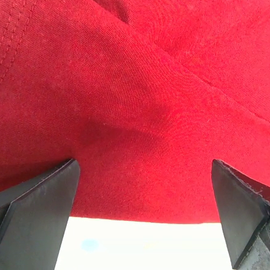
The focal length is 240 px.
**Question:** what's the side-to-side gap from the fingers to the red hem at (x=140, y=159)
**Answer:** 3mm left.

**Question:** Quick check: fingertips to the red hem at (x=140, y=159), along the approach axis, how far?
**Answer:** About 11mm.

